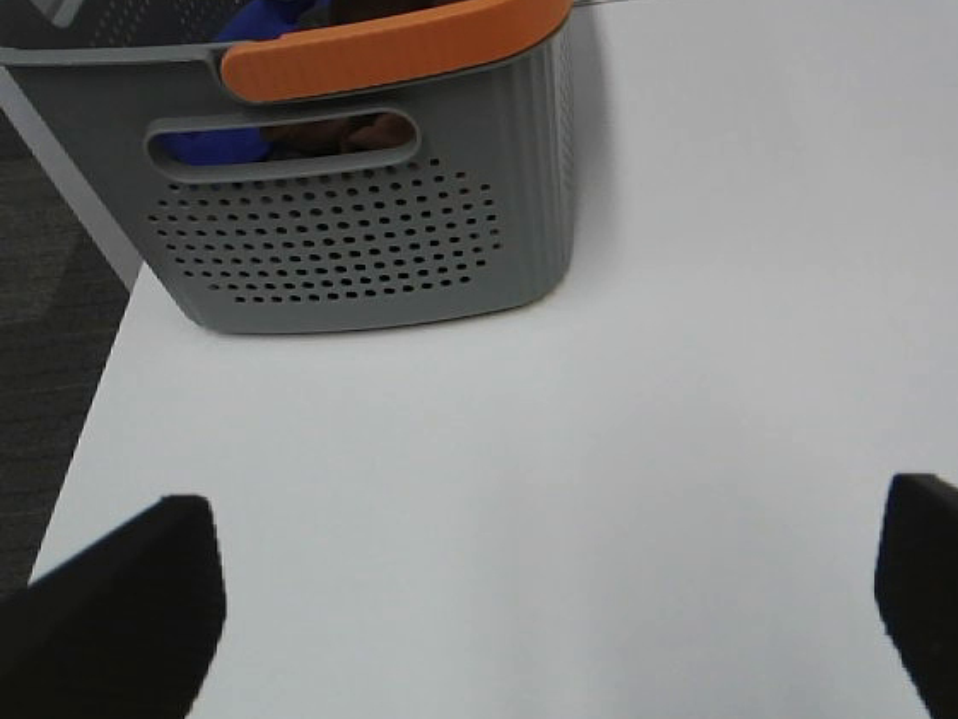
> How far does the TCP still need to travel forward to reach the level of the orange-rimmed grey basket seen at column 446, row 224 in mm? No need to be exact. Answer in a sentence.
Counting only the direction the gripper points, the orange-rimmed grey basket is ahead of the jaw tips by 311 mm.
